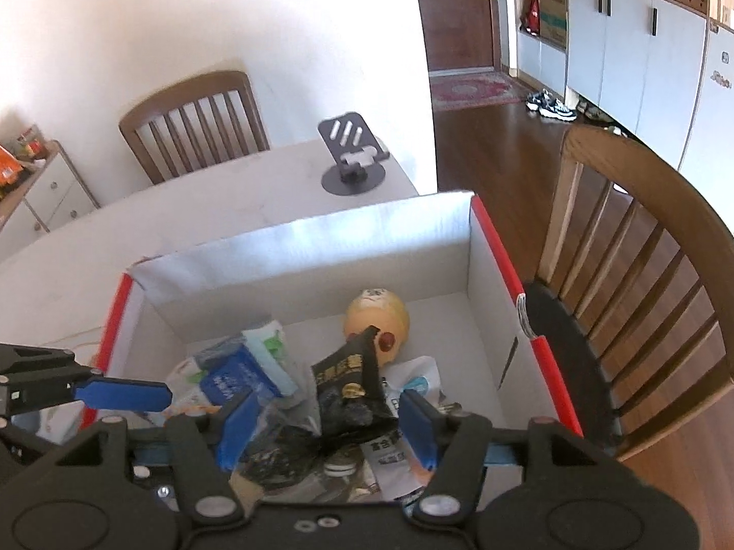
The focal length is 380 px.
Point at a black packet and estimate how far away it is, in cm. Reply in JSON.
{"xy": [356, 414], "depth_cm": 20.3}
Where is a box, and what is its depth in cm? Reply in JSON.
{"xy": [548, 19], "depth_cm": 154.4}
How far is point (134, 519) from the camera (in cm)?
4.7
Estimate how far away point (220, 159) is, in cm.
117.5
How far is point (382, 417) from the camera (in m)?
0.202
